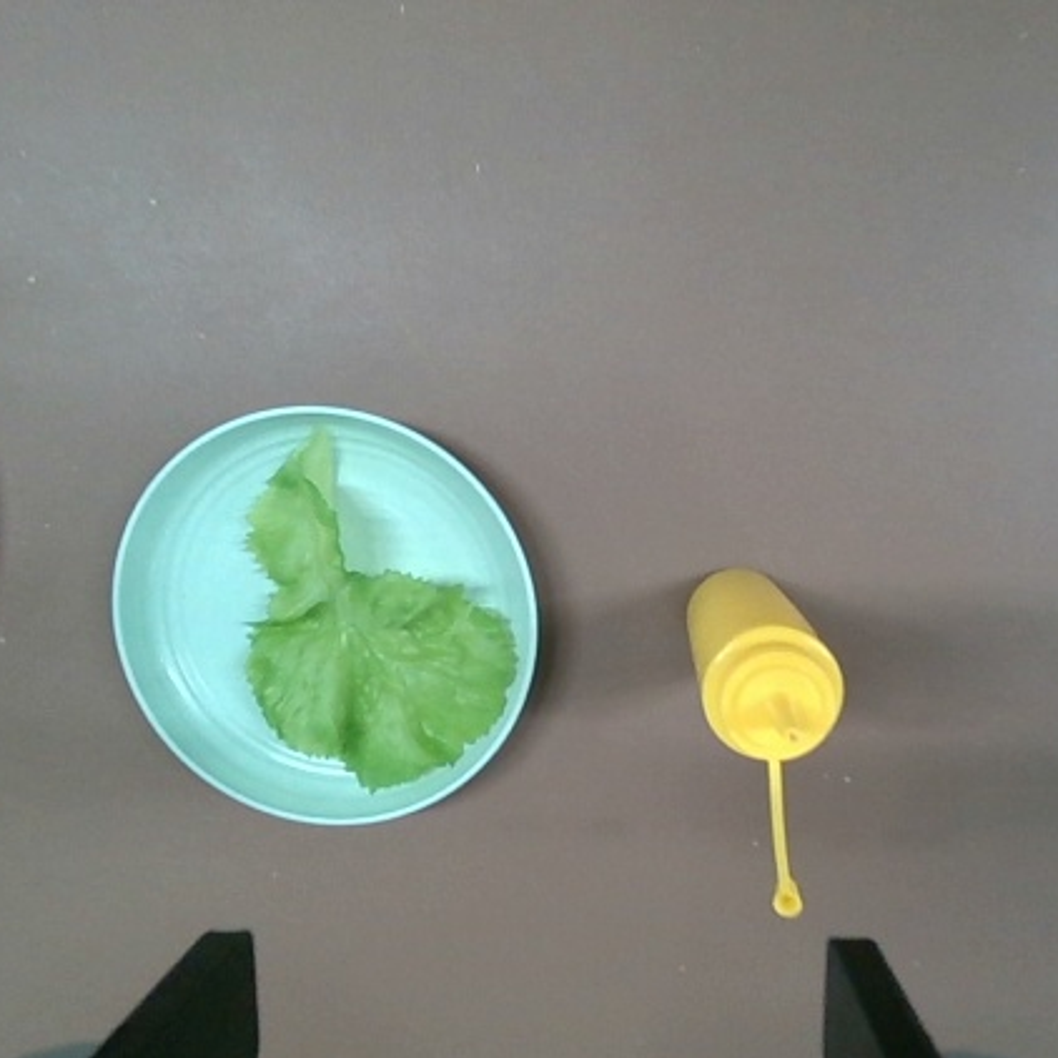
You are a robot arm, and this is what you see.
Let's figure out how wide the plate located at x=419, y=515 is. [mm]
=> 199 mm
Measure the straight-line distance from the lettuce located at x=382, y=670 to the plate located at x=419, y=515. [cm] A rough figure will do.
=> 8 cm
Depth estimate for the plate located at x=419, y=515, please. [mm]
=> 455 mm
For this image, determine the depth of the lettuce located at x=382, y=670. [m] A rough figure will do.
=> 0.46 m
